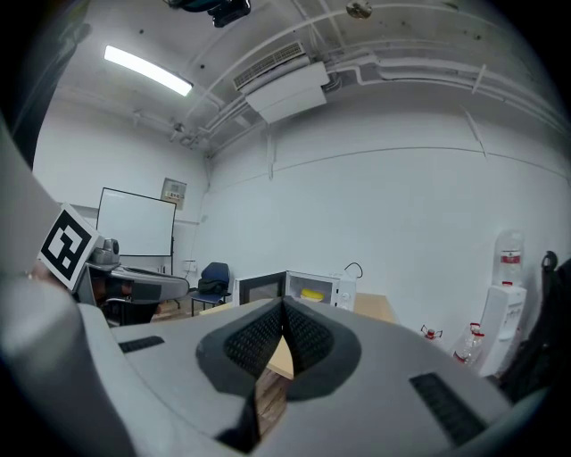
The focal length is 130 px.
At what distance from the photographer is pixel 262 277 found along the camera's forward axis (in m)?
0.64

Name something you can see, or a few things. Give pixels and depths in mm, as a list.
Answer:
- corn (312, 293): 792 mm

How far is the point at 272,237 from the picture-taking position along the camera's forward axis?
1529mm

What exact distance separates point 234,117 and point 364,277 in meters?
2.62

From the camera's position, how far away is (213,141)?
6.999 ft

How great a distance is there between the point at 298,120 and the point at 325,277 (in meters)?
1.96

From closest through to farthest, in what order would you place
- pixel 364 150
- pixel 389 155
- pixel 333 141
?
pixel 389 155
pixel 364 150
pixel 333 141

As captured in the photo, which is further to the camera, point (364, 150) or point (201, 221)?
point (201, 221)

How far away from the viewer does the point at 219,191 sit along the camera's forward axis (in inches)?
87.34

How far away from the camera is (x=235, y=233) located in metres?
1.86

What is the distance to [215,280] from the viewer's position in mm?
1495

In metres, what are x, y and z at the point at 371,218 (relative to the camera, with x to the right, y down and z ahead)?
(0.737, -0.091, 1.037)

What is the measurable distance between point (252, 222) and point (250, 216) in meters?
0.09

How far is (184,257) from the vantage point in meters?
2.12

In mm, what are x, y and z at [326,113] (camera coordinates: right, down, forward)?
(519, -1443, 1343)

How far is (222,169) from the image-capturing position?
7.511 ft

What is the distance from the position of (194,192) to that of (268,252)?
2.00 m

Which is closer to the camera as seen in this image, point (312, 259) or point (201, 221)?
point (312, 259)
